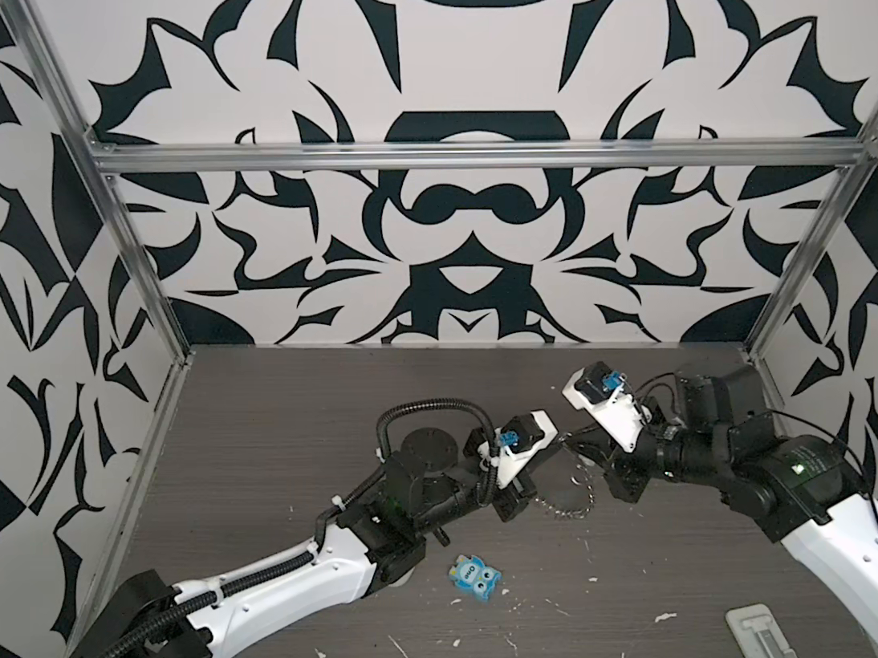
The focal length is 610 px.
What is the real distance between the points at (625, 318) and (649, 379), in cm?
66.9
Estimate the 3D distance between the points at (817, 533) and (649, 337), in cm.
85.5
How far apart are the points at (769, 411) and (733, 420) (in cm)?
3.9
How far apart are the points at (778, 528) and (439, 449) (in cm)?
29.8
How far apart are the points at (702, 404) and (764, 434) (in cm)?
5.8
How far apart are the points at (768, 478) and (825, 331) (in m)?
0.734
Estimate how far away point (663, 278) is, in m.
1.153
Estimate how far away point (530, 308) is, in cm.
121.2
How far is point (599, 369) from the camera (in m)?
0.595
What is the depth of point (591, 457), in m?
0.688
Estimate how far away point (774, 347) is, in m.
1.236
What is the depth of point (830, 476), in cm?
48.5
